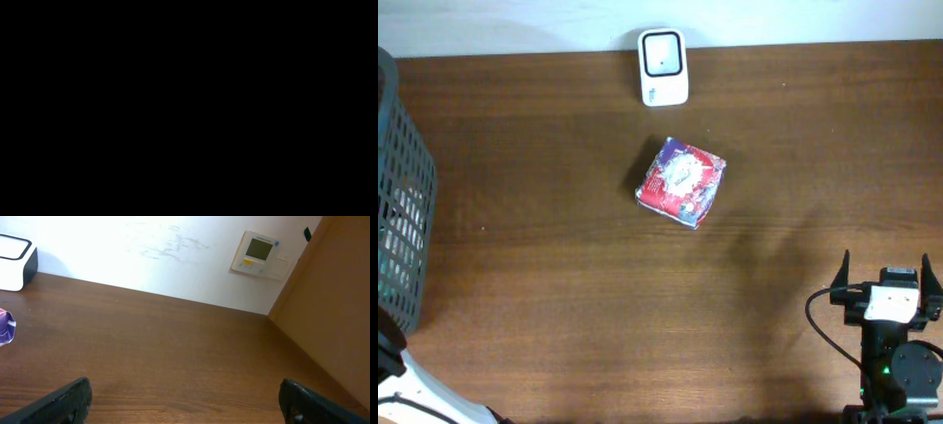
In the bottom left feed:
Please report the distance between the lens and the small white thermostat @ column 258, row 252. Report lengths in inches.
The small white thermostat @ column 258, row 252 sits about 24.7 in away.

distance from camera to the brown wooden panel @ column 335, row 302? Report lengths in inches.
Depth: 21.0 in.

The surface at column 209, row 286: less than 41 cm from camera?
no

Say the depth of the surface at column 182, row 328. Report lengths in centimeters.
Maybe 48.7 cm.

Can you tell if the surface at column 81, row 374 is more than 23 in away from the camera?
no

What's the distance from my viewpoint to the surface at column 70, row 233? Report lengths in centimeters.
I'd estimate 50.1 cm.

